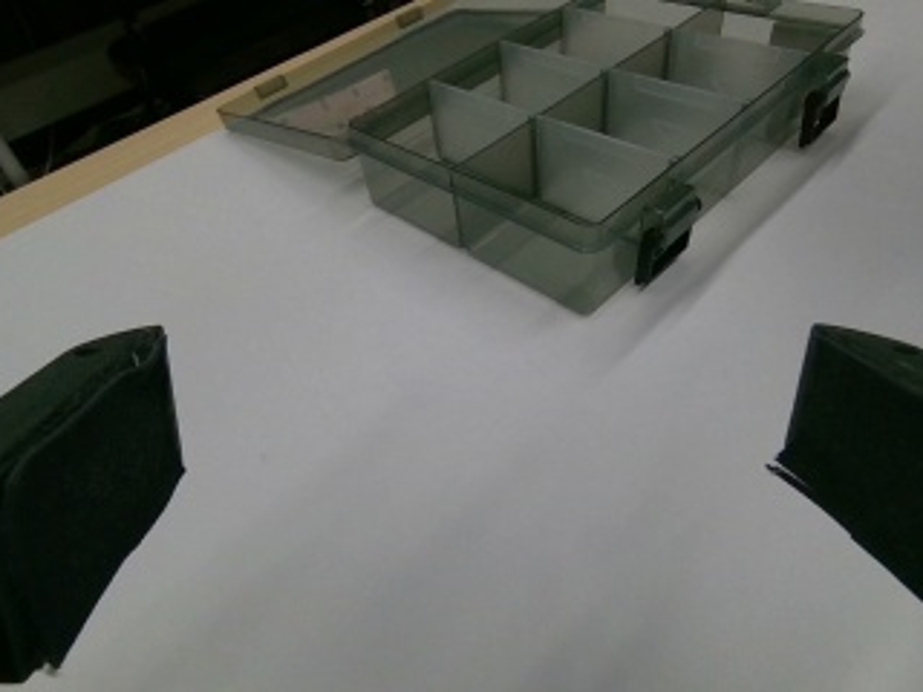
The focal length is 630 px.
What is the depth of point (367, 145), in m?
0.261
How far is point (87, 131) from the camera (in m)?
1.704
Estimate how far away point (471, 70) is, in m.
0.299
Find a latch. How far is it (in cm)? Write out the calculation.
Location: (664, 237)
Edges: (647, 285), (685, 185)
Apparent size = √((685 − 647)² + (285 − 185)²) = 107 px
True size ≈ 3.6 cm
Depth = focal length × true size / apparent size = 630 × 3.6 / 107 = 21.2 cm
